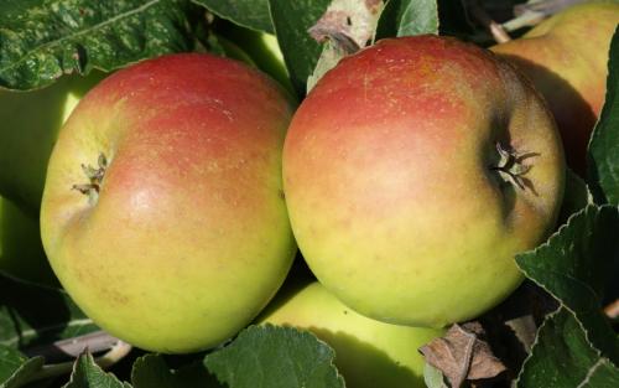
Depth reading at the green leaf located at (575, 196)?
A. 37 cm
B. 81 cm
A
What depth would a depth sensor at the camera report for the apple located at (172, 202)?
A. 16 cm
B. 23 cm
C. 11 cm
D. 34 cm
D
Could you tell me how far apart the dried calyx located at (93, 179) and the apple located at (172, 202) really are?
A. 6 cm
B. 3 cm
B
